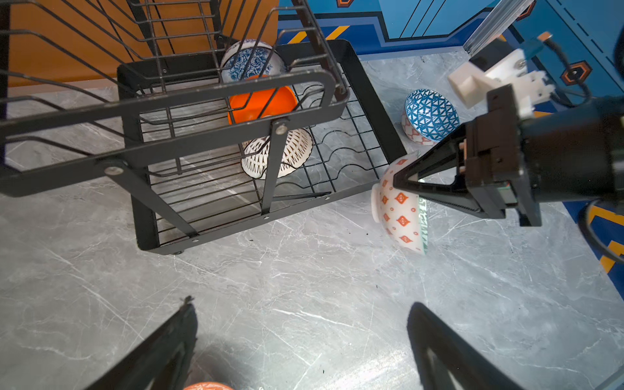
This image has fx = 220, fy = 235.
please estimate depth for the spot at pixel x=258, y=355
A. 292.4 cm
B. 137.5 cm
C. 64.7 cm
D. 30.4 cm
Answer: D.
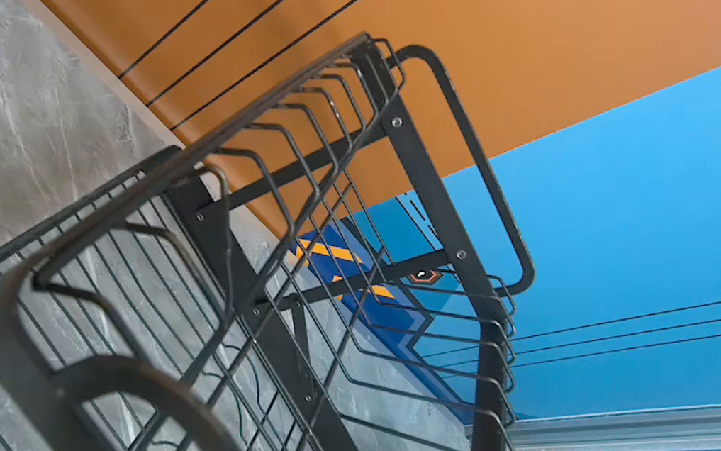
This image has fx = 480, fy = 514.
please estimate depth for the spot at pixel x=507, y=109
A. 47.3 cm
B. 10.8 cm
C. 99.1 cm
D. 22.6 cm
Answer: A.
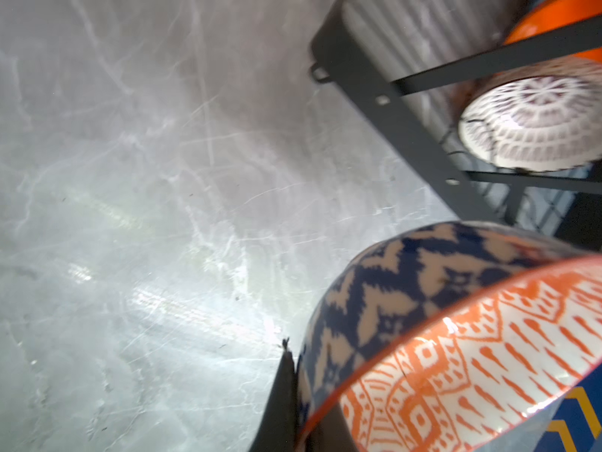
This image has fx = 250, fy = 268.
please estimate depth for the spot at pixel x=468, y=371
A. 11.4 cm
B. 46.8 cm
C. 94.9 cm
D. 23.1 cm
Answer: A.
